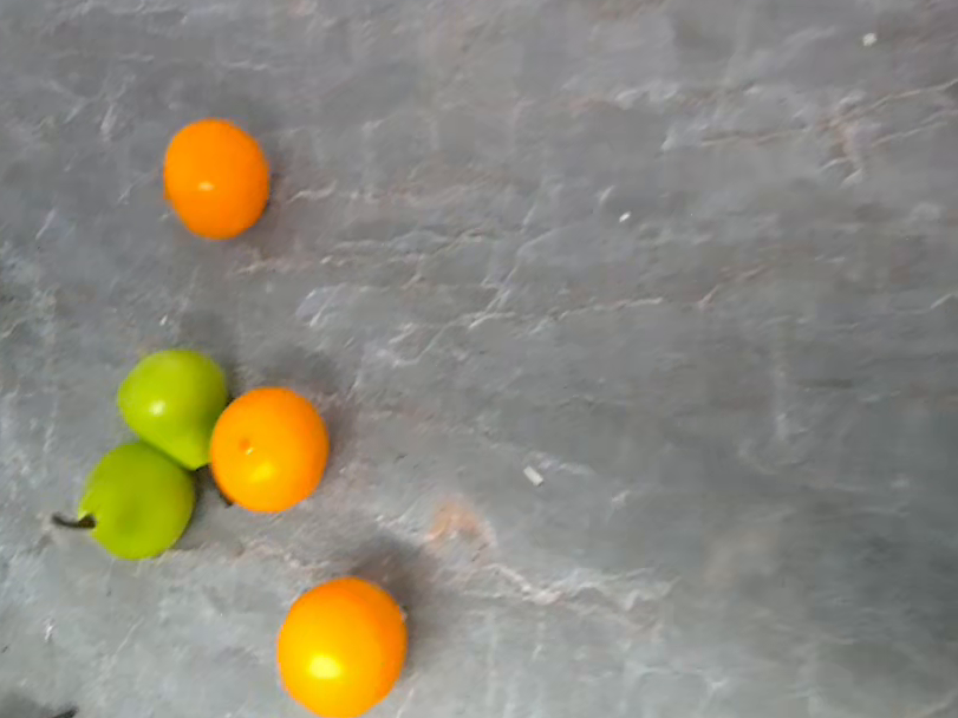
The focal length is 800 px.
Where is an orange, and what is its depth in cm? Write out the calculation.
Pixel: (345, 621)
Opposite edges: (278, 648), (405, 648)
Size in pixels = 405 − 278 = 127 px
Real size ≈ 3.2 cm
Distance from the camera = focal length × real size / size in pixels = 800 × 3.2 / 127 = 20.2 cm
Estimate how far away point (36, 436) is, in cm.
27.7
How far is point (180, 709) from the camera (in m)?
0.240
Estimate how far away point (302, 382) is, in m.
0.247
